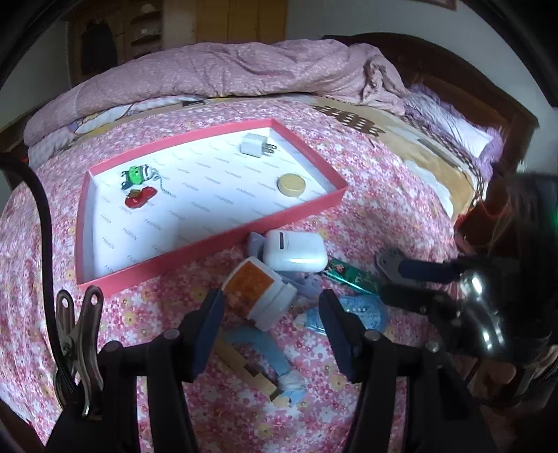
### I'm wondering whether the round yellow disc at pixel (291, 184) is less wide than 2.4 inches. Write 1 for yes and 0 for no.
1

### Please estimate the real-world length of the white earbud case at pixel (295, 251), taking its longest visible dimension. [inches] No need to be exact.
2

### Now determine: the white bottle at pixel (258, 292) or the pink box lid at pixel (209, 244), which is farther from the camera?
pink box lid

### I want the one farther from the camera, the white earbud case at pixel (295, 251) or the round yellow disc at pixel (291, 184).
round yellow disc

### Which is nearest the camera out of the white charger plug at pixel (256, 144) and the crumpled quilt at pixel (243, 70)?
white charger plug

